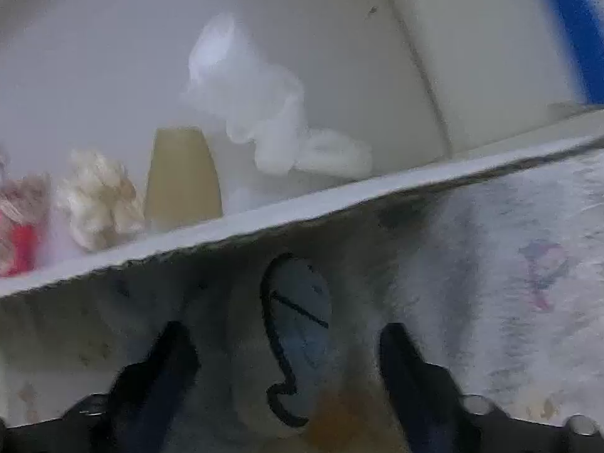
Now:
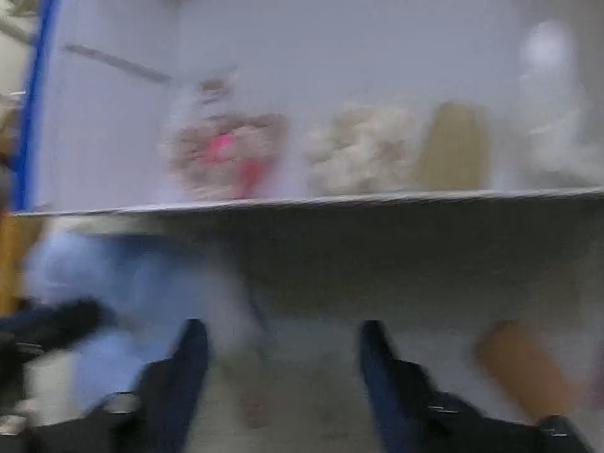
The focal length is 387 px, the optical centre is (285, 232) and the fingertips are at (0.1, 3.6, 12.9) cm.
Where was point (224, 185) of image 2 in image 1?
out of view
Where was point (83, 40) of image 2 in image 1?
out of view
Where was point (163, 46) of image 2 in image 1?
out of view
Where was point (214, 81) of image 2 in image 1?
out of view
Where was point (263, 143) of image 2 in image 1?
[16, 216]
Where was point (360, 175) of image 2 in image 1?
[88, 230]
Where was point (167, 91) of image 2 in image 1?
out of view
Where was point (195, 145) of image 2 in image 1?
out of view
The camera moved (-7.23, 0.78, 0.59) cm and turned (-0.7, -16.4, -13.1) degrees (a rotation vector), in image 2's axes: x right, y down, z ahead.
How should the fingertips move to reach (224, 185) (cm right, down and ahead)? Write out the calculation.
Same point in image 1: out of view, so can't triangulate
Estimated depth ≈ 19.7 cm
Right of the camera = (x − centre x) × depth / focal length = (224 − 285) × 19.7 / 387 = -3.1 cm
Down from the camera = (y − centre y) × depth / focal length = (185 − 232) × 19.7 / 387 = -2.4 cm
From the fingertips = (right, down, depth) − fingertips = (-3.1, -2.4, 19.7) − (0.1, 3.6, 12.9) = (-3.2, -6.0, 6.8) cm
Between the fingers? no
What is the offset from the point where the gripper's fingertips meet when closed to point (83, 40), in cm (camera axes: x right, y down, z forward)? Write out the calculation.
Same point in image 1: out of view, so can't triangulate
Estimated depth ≈ 20.8 cm
Right of the camera ≈ -13.4 cm
Down from the camera ≈ -12.8 cm
From the fingertips = (right, down, depth) − fingertips = (-13.4, -12.8, 20.8) − (0.1, 3.6, 12.9) = (-13.5, -16.4, 7.9) cm
Between the fingers? no
